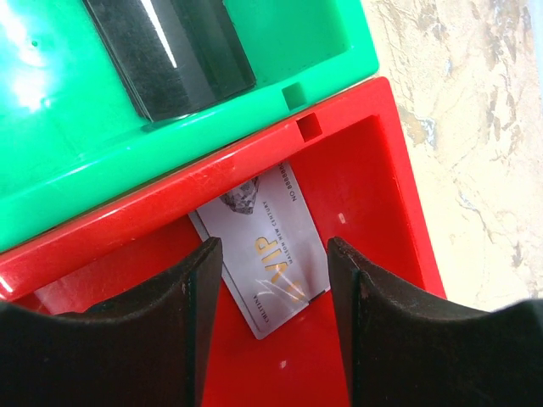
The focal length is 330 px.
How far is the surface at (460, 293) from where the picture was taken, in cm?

Roughly 26.6 centimeters from the viewpoint.

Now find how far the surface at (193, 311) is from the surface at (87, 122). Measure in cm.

It comes to 9.6 centimeters.

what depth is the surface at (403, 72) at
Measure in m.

About 0.214 meters from the camera.

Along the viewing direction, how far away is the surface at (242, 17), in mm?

Roughly 142 millimeters from the viewpoint.

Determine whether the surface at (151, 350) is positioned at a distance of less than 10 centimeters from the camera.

Yes

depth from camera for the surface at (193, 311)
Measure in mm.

About 98 millimeters.

